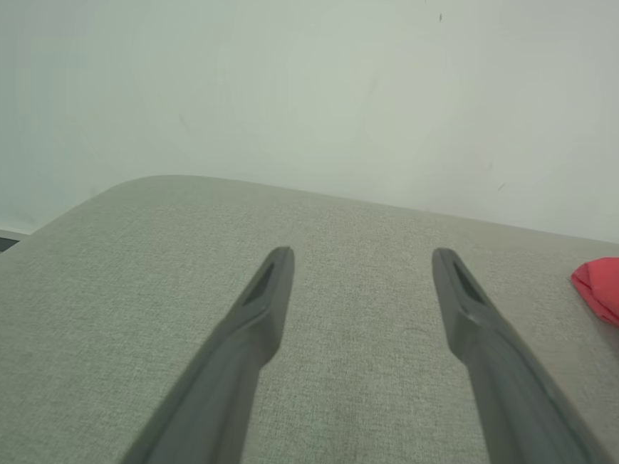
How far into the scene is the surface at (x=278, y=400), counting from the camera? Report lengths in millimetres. That's 202 millimetres.
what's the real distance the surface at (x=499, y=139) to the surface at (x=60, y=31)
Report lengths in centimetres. Close to 76.8 centimetres.
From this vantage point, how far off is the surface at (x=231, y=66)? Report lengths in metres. 0.598 metres from the camera.
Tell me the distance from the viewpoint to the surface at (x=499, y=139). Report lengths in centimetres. Close to 57.2 centimetres.
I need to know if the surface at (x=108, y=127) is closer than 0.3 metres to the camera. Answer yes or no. no
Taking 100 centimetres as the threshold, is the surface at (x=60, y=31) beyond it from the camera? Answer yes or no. no
